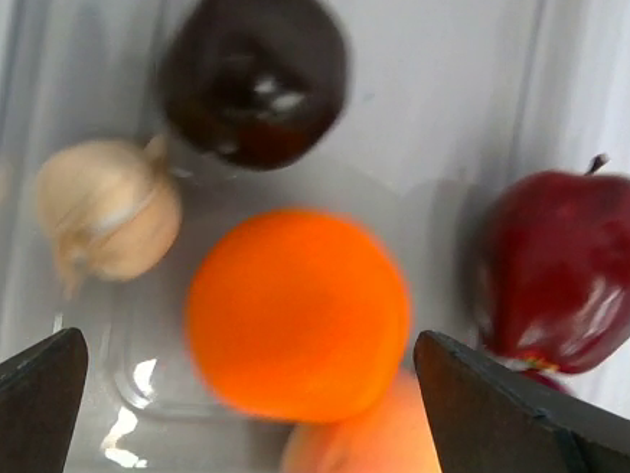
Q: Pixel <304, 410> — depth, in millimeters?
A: 177 millimeters
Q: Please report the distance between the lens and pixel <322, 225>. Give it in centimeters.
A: 18.4 centimeters
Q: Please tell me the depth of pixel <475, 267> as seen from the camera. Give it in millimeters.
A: 255 millimeters
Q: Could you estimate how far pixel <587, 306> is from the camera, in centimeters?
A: 22.4 centimeters
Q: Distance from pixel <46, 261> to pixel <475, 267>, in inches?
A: 7.0 inches
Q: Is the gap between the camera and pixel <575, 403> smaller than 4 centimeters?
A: no
